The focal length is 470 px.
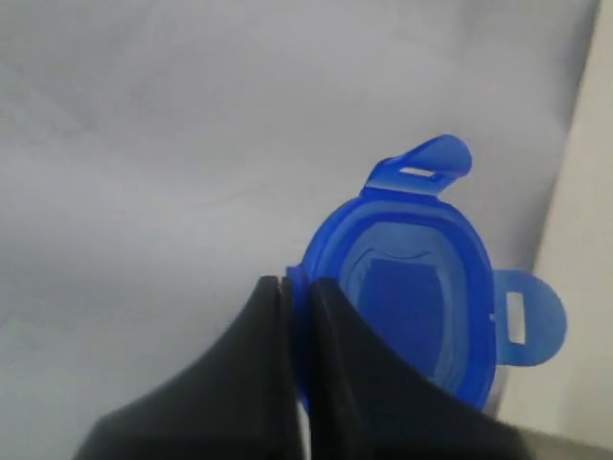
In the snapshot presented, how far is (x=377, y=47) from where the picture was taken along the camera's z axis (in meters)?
0.392

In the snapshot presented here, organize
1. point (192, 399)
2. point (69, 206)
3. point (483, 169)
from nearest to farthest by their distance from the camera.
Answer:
point (192, 399), point (69, 206), point (483, 169)

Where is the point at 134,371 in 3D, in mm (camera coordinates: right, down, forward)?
(-131, 125, 366)

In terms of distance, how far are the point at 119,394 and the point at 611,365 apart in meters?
0.365

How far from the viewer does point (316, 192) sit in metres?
0.390

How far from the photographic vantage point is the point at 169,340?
0.373m

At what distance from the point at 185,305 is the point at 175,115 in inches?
5.87

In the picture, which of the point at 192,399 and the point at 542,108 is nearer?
the point at 192,399

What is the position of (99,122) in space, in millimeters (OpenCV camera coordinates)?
(-153, -65, 355)

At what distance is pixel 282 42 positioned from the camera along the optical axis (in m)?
0.378

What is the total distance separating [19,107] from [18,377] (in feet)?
0.639

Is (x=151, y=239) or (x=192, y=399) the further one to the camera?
(x=151, y=239)

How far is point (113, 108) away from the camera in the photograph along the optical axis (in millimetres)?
356

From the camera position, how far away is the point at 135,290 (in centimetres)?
36.8

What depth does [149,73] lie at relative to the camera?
36.0 centimetres

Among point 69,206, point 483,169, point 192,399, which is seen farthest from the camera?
point 483,169

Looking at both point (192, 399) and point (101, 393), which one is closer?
point (192, 399)

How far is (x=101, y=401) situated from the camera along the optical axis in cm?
35.9

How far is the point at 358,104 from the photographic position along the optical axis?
1.287 ft

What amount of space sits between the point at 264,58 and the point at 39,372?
0.291 meters

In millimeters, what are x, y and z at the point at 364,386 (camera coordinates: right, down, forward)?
(9, 26, 68)

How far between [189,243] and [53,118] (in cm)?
13.4

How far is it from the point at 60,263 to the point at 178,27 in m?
0.198
